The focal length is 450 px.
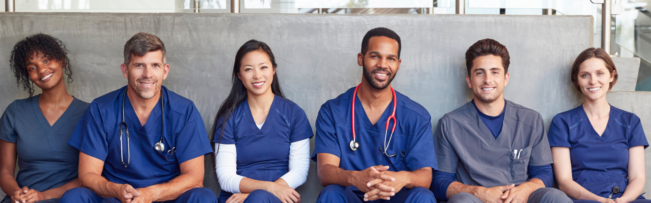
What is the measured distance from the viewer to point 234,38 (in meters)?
2.87

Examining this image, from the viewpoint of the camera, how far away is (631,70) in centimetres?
295

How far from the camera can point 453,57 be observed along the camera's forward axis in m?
2.88

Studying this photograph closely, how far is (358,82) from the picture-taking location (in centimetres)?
289

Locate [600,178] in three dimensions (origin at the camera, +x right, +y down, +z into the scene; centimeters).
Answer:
(151, 42, 246)

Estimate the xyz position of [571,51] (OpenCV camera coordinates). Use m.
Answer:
(1.58, -0.32, 2.87)

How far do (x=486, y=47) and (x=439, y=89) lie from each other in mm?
444

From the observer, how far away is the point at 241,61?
97.5 inches

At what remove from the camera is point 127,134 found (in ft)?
7.43

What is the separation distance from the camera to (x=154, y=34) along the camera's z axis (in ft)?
9.44

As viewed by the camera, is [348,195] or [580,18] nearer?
[348,195]

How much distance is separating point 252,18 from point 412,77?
109 cm

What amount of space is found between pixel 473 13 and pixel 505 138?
3.18ft

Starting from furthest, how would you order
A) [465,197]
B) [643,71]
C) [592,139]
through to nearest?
1. [643,71]
2. [592,139]
3. [465,197]

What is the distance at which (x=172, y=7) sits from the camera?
2.98m

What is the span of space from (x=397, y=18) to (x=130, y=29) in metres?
1.72

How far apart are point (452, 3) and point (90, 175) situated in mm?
2398

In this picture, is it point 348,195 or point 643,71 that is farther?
point 643,71

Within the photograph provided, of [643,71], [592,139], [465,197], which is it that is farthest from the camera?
[643,71]

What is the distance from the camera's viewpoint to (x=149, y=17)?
2879 mm

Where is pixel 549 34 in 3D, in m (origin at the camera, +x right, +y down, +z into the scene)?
(1.44, -0.43, 2.87)

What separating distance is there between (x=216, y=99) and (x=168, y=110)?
1.79ft

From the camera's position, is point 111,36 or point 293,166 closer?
point 293,166
